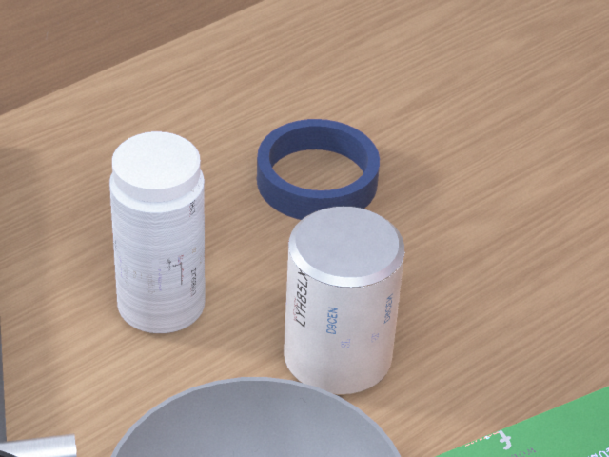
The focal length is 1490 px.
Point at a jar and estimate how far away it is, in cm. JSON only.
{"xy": [158, 231], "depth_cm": 96.2}
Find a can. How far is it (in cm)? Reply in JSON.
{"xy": [343, 299], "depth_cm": 93.3}
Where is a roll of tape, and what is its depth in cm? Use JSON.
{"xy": [321, 140], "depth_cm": 118.0}
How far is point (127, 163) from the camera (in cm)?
95.4
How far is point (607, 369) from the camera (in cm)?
102.6
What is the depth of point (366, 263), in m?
0.936
